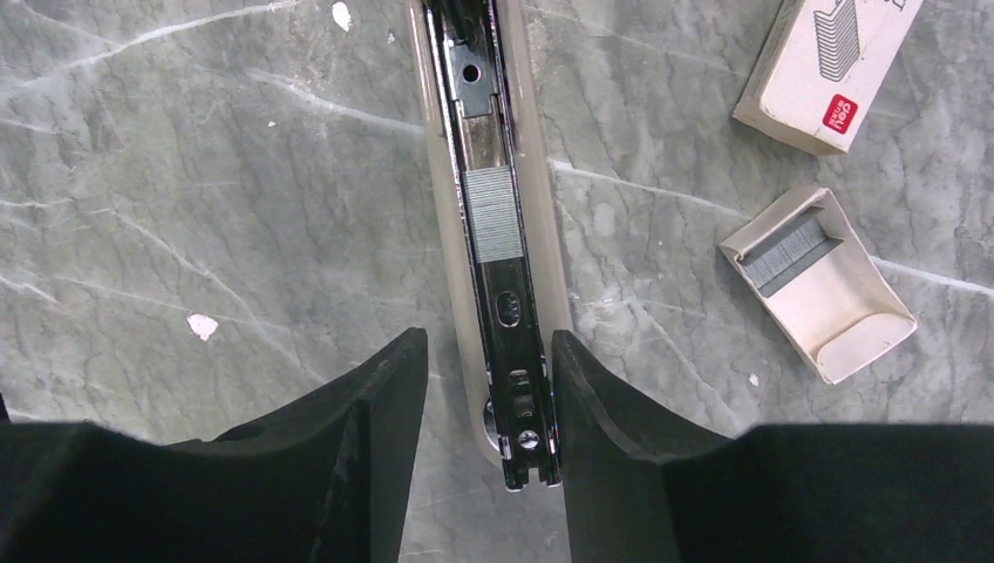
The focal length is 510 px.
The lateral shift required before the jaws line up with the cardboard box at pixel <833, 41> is 9.2 cm right.
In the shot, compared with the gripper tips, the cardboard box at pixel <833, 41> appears higher.
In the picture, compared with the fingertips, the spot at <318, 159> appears higher.
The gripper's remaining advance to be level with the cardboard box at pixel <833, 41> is 5.1 cm.
